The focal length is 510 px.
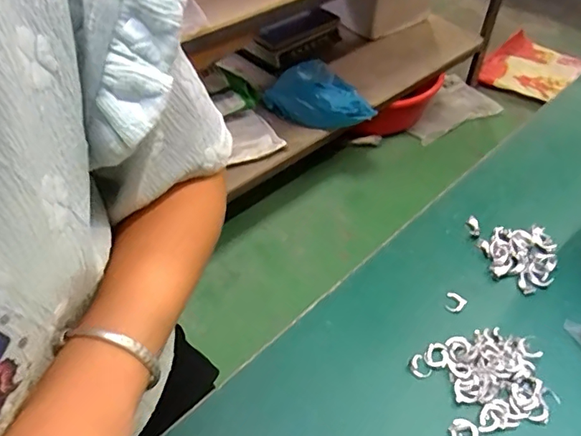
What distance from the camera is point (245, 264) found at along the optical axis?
50.22 inches

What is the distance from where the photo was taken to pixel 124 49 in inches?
9.08

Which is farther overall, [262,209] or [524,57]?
[524,57]

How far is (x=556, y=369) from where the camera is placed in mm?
310

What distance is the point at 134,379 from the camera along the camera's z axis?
0.269m

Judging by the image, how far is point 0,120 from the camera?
0.606 ft

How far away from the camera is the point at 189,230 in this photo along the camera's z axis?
13.55 inches

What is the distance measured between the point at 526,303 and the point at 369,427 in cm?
14.7

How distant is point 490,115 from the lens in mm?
1707

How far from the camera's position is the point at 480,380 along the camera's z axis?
0.985 feet

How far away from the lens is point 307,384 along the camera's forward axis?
0.301m

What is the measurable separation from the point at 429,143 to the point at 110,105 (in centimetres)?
149.9

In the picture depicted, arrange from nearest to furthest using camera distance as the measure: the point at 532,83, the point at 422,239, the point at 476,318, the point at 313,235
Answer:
the point at 476,318, the point at 422,239, the point at 313,235, the point at 532,83

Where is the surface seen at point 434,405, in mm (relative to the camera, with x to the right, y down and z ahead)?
(84, 110, 295)

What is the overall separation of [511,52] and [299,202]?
1134mm

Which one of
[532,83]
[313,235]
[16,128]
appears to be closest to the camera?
[16,128]

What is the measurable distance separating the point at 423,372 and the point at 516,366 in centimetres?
5.5

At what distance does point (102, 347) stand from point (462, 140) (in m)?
1.566

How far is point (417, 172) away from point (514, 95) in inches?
20.64

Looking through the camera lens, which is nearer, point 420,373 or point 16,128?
point 16,128

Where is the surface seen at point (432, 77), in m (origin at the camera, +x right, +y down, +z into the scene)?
(0.446, -0.441, 1.584)

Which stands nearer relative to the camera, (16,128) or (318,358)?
(16,128)

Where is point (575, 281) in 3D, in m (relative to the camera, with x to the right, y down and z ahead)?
(0.204, 0.046, 0.363)
